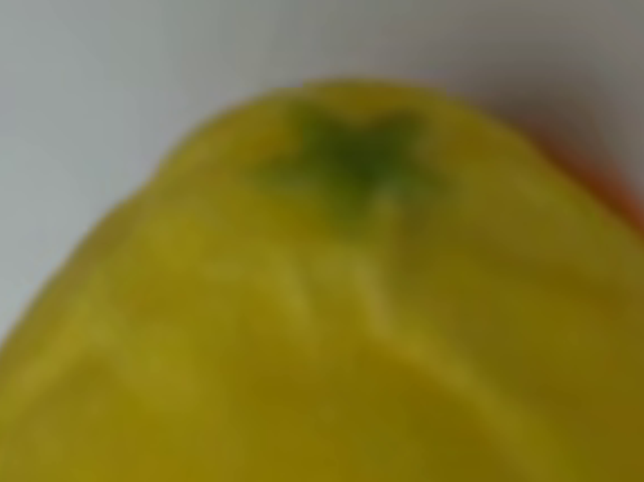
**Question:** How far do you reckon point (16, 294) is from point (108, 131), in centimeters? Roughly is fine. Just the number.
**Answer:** 3

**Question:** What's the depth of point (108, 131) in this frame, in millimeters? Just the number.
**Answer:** 242

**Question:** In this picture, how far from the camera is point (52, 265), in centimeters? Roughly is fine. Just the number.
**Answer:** 25

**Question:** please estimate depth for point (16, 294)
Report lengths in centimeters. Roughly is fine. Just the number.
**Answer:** 25

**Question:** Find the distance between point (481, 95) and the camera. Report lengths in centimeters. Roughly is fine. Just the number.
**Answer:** 24

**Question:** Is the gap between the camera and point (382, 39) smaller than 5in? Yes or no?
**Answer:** No

